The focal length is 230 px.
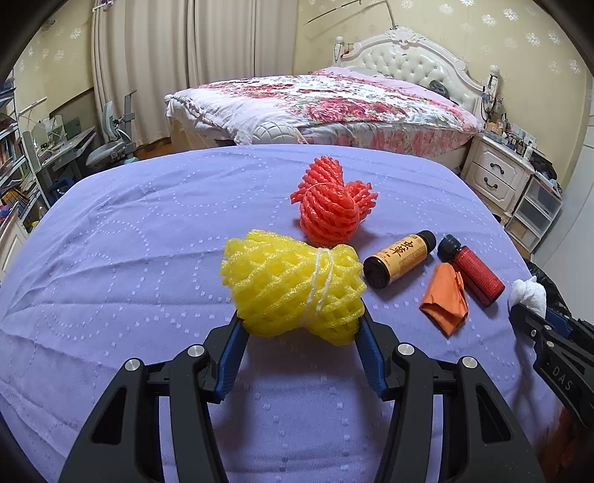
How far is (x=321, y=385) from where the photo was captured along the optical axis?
0.108m

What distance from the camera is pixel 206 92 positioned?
0.805 m

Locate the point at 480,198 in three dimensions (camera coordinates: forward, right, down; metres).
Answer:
(1.308, 1.379, -0.395)

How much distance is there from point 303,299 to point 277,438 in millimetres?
77

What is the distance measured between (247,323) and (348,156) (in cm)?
27.8

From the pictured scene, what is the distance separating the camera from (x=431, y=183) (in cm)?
26.6

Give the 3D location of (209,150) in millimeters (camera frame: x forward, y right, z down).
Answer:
(314, -142, -156)

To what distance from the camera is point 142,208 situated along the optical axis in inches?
8.40

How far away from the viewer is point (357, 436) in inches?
3.41

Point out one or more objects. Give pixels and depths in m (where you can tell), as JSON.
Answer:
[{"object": "floral cover", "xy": [334, 104], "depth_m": 0.561}, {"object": "yellow-labelled bottle", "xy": [399, 258], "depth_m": 0.145}, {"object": "orange-red foam net", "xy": [332, 208]}, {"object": "folded orange paper", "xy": [446, 297], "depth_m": 0.131}, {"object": "red bottle", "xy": [473, 275], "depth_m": 0.142}, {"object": "purple tablecloth", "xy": [130, 260], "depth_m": 0.161}]

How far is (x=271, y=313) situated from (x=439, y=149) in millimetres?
1226

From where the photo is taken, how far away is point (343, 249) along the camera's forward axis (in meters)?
0.110

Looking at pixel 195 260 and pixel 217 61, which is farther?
pixel 217 61

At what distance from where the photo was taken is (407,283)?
15.6 cm

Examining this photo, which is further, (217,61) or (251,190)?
(217,61)

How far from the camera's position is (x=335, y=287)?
0.315 ft

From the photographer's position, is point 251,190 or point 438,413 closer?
point 438,413

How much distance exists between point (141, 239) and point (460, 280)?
275mm
